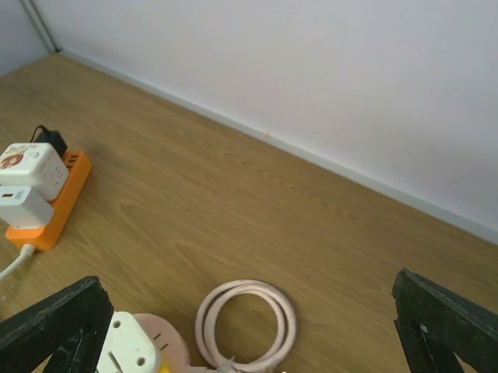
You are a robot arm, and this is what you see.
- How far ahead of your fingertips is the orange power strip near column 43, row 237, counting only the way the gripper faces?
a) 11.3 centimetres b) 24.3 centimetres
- b
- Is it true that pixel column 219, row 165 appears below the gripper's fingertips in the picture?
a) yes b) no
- b
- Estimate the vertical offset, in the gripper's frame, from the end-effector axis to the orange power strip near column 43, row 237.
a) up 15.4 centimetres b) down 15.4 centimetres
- b
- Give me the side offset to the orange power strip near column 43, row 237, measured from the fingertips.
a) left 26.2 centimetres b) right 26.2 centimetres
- a
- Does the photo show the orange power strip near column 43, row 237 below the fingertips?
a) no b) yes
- a
